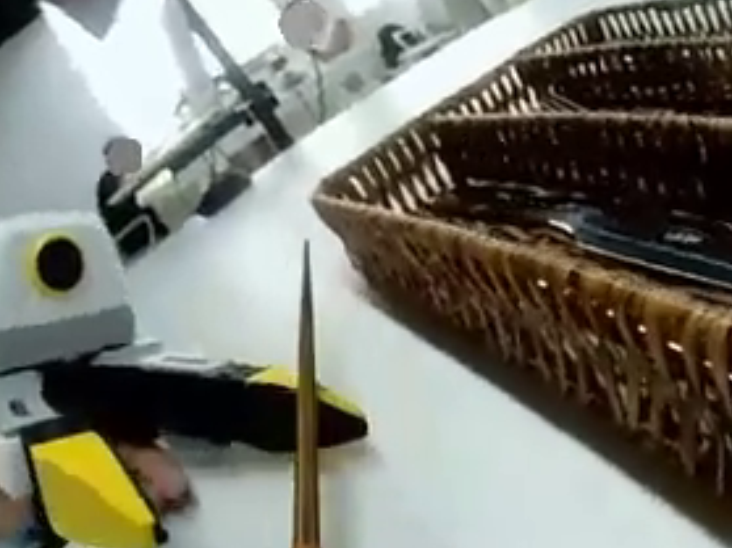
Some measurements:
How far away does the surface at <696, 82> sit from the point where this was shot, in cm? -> 21.4 cm
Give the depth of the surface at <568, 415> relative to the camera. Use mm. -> 140 mm
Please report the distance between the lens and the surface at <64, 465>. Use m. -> 0.124 m
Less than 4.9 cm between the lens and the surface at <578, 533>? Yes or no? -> no
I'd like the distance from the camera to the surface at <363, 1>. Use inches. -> 134.9 in
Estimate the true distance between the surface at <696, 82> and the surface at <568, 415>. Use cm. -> 17.8 cm
